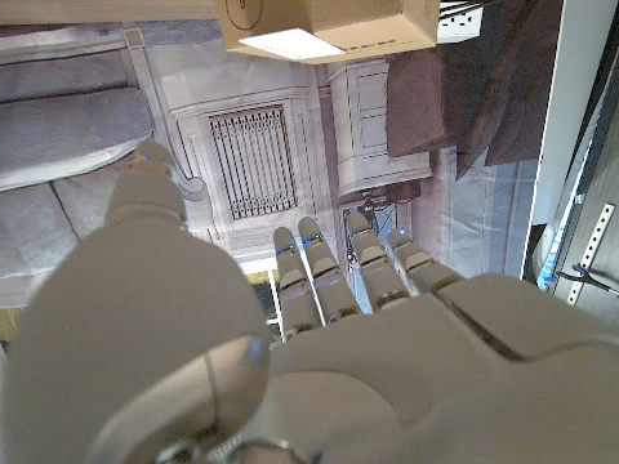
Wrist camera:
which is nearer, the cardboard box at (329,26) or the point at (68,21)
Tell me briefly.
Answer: It looks like the cardboard box at (329,26) is nearer.
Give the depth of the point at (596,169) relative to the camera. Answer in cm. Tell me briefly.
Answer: The point at (596,169) sits about 143 cm away.
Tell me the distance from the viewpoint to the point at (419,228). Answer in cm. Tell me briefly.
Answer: Depth: 68 cm.
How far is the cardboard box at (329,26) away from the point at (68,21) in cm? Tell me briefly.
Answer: Looks like 49 cm.
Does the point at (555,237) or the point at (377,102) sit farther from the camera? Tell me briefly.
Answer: The point at (555,237) sits farther back.
